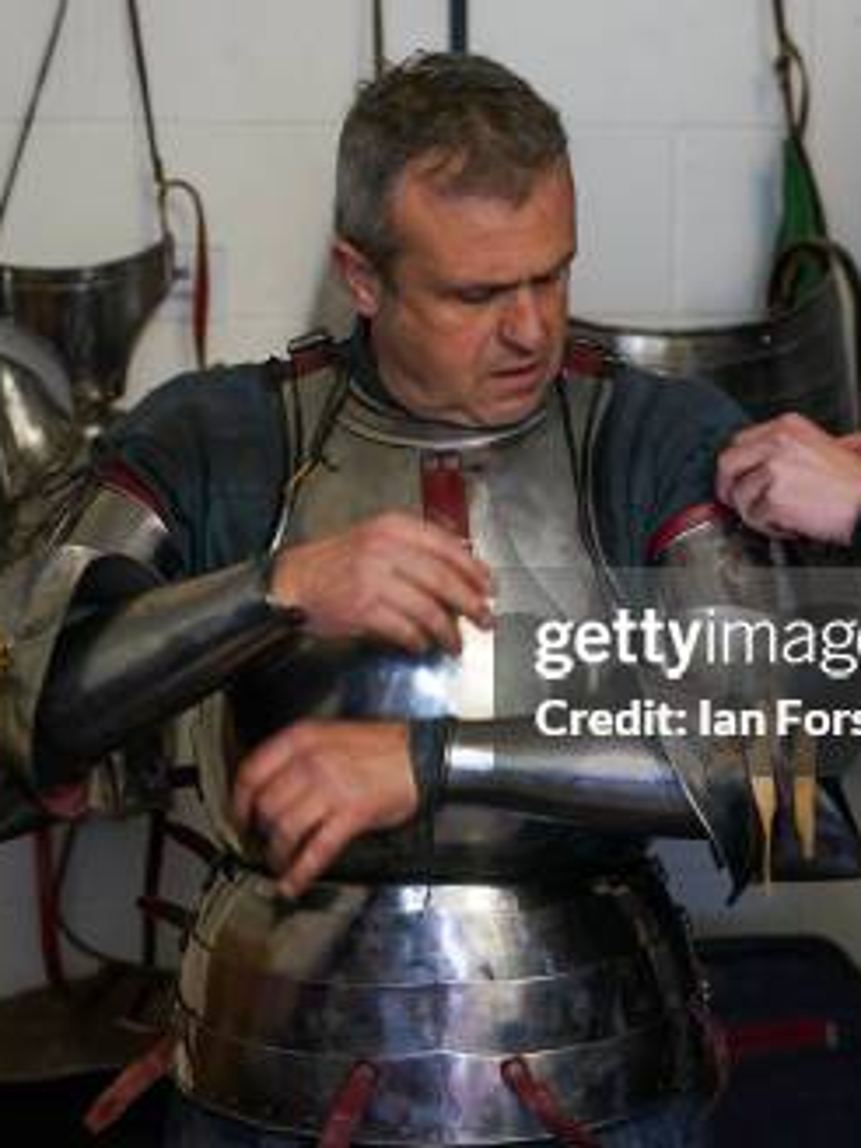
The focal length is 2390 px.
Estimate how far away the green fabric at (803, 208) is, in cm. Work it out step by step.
Opposite edges: (796, 134), (782, 305)
True size ≈ 21.6 cm
Size in the image = √((796 - 782)² + (305 - 134)²) = 172 px
Distance from the camera = focal length · true size / size in the image = 2390 · 21.6 / 172 = 300.1 cm
